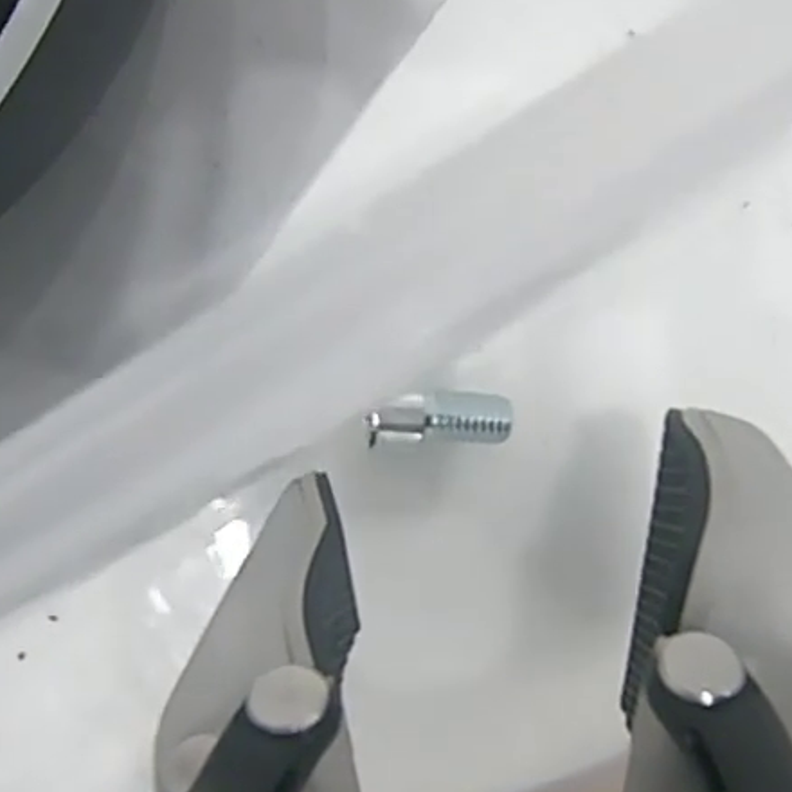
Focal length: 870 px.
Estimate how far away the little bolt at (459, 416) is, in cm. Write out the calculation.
Physical size ≈ 2.2 cm
Edges: (365, 419), (511, 415)
Size in the image = √((511 - 365)² + (419 - 415)²) = 146 px
Distance from the camera = focal length × physical size / size in the image = 870 × 2.2 / 146 = 13.1 cm
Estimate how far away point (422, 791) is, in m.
0.15
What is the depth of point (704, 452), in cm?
10.3
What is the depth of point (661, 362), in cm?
13.6
